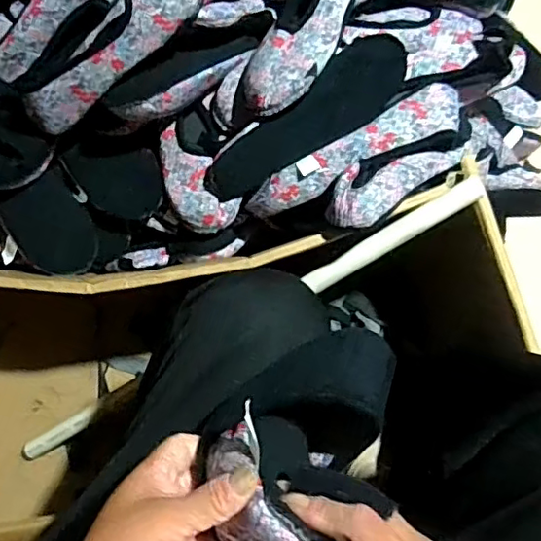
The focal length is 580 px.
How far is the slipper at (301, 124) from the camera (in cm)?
69.0
